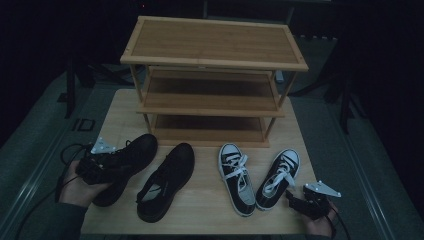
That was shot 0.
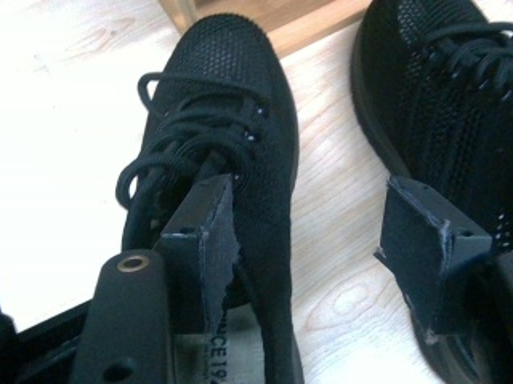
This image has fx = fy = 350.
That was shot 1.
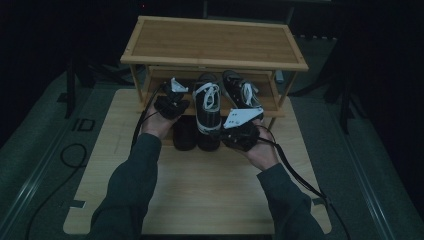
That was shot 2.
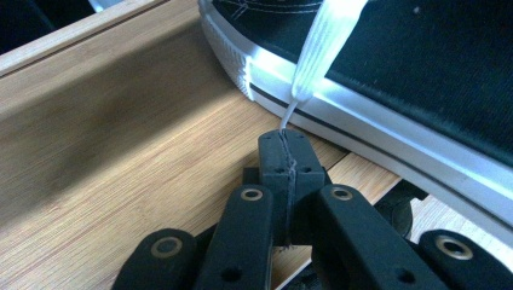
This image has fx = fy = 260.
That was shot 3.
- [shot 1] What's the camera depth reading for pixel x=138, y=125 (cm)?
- Approx. 26.3 centimeters
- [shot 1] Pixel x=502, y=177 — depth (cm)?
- Approx. 14.4 centimeters
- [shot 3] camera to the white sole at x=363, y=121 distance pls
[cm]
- Approx. 9.9 centimeters
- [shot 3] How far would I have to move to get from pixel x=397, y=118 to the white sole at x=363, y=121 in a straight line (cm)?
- Approx. 1.1 centimeters
